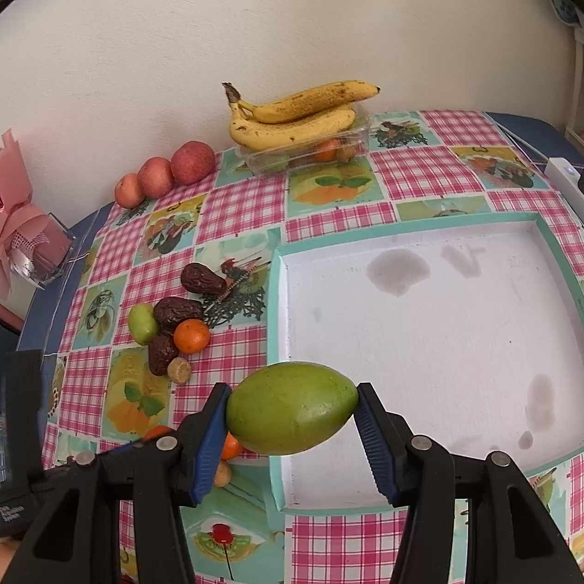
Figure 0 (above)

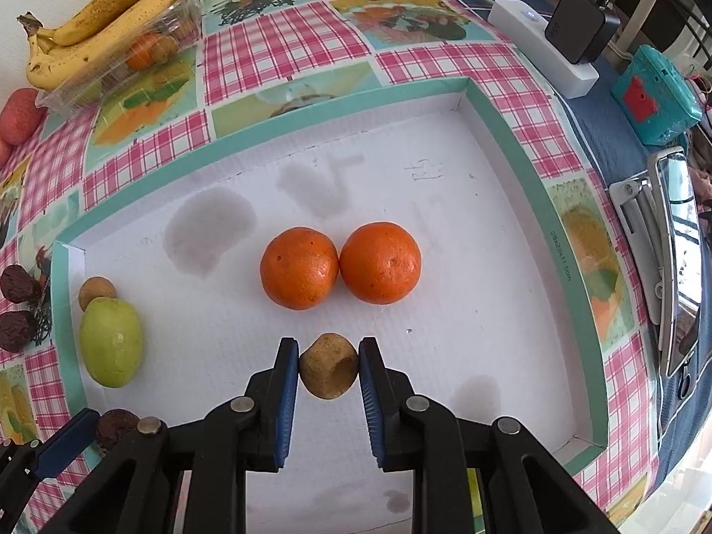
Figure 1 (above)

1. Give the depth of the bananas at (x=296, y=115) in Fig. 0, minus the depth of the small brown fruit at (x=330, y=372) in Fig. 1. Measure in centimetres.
20.0 centimetres
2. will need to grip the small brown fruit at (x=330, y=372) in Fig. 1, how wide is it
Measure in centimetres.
Roughly 2.5 centimetres
